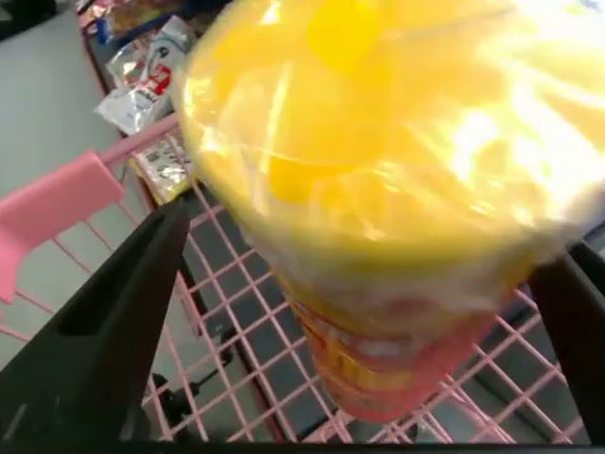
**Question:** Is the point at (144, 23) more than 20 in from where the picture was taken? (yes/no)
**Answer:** yes

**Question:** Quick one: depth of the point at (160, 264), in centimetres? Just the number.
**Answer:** 10.2

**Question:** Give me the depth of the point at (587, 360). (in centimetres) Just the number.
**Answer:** 8.3

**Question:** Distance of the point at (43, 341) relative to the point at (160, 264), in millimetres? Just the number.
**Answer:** 31

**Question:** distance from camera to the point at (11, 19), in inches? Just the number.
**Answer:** 110.9

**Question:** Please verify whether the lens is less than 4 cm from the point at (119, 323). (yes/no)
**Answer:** no

